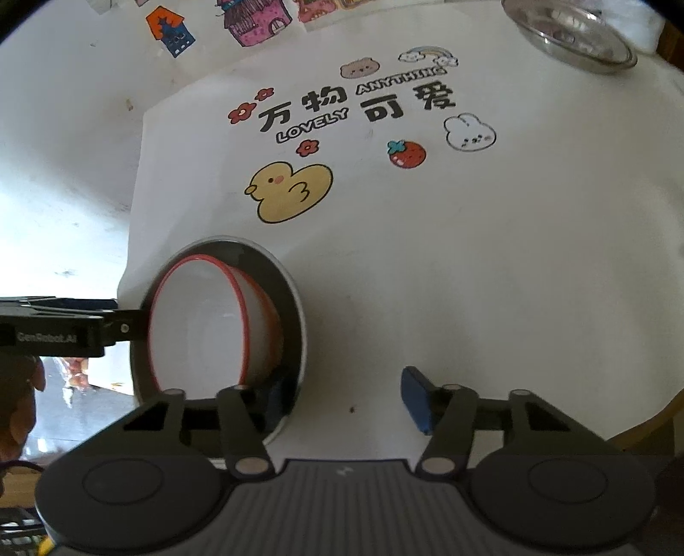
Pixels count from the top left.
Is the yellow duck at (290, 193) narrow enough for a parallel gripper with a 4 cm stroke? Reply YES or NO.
NO
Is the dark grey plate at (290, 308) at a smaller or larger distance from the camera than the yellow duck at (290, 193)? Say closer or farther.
closer
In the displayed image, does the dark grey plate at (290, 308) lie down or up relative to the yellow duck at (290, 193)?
down
